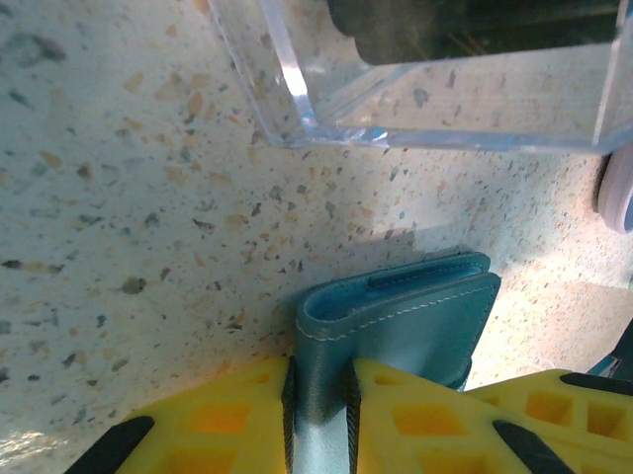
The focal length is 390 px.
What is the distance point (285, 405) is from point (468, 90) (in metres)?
0.085

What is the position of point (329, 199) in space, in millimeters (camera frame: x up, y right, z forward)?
(8, 3, 84)

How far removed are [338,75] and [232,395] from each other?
0.205 feet

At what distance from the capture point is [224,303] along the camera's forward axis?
79 millimetres

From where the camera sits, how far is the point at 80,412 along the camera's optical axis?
69 mm

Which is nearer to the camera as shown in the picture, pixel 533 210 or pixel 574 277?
pixel 533 210

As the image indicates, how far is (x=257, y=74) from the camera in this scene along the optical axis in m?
0.063

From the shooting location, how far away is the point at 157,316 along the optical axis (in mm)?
71

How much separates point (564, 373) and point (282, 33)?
113mm

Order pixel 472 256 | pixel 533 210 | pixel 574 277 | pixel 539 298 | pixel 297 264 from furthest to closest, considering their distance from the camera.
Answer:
pixel 574 277 → pixel 539 298 → pixel 533 210 → pixel 472 256 → pixel 297 264

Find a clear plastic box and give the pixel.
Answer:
(297, 89)

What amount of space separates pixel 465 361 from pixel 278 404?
86mm

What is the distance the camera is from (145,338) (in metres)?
0.071

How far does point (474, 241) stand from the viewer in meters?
0.133

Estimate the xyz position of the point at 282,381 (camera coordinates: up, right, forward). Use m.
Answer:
(-0.028, -0.007, 0.075)

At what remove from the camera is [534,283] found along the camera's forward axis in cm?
18.9

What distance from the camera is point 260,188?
73mm

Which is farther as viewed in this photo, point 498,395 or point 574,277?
point 574,277
